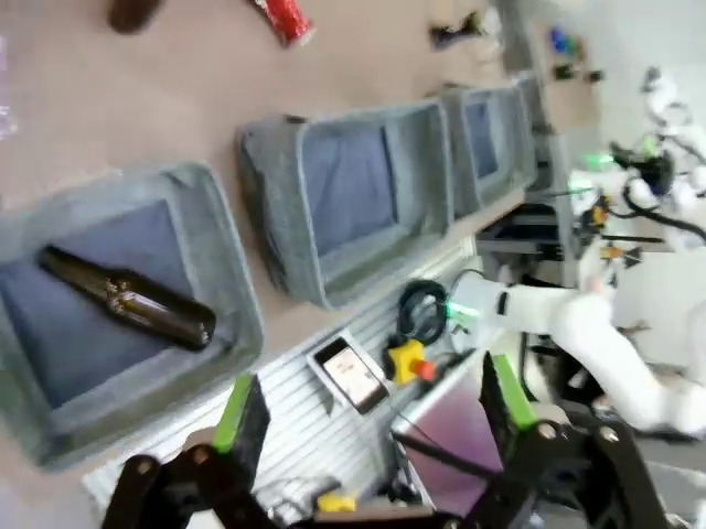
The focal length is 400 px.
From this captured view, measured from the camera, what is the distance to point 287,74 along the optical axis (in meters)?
0.485

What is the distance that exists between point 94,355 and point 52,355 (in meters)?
0.048

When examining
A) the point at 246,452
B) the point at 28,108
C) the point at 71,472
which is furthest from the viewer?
the point at 71,472

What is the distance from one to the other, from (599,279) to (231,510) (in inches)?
95.18

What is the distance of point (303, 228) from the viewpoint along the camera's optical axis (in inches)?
16.04

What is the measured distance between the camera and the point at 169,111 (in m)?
0.387

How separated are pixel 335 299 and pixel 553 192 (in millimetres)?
1612

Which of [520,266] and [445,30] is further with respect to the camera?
[520,266]

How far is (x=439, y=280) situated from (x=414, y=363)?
23.6 centimetres

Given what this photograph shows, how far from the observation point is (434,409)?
91.5cm

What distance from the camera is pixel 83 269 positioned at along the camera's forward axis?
313 mm

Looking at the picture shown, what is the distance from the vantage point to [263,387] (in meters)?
0.658

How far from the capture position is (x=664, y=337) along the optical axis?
9.125ft

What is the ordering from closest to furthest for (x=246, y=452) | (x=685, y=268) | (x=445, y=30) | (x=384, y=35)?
(x=246, y=452) → (x=384, y=35) → (x=445, y=30) → (x=685, y=268)

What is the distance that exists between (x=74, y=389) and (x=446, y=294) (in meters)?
0.799

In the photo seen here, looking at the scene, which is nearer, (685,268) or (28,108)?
(28,108)

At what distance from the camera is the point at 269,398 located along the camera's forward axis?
668 millimetres

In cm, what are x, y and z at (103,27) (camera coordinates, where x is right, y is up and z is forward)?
(-27.1, 26.3, 31.3)

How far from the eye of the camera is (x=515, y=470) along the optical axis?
0.082 metres

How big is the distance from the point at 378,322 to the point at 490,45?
28.60 inches

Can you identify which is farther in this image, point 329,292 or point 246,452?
point 329,292

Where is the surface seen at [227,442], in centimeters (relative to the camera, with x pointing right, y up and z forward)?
(-3.5, -4.8, 10.1)

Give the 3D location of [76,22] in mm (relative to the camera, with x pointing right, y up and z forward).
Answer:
(-295, 264, 291)
